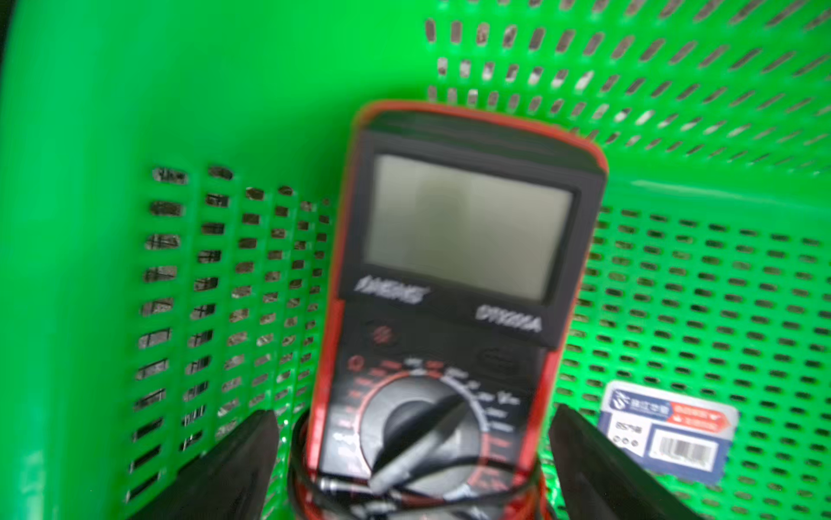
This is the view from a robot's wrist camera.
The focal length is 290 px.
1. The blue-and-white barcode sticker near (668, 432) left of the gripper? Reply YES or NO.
NO
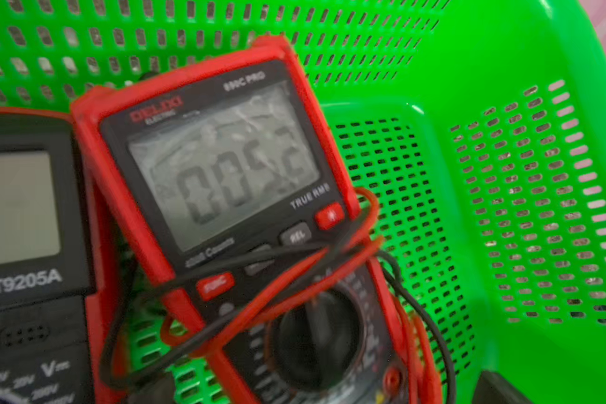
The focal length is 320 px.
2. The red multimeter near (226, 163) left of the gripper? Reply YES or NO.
YES
